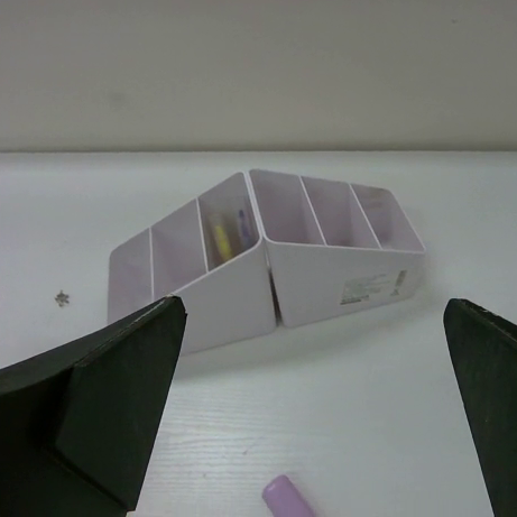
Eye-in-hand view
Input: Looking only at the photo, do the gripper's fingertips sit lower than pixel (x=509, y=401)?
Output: No.
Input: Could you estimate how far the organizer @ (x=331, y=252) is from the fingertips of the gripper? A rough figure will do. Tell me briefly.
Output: approx 22 cm
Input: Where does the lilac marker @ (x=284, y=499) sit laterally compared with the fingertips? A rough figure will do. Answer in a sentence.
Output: It comes to 2 cm left.
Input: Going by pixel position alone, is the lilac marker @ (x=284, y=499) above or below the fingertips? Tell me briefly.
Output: In the picture, the lilac marker @ (x=284, y=499) is below the fingertips.
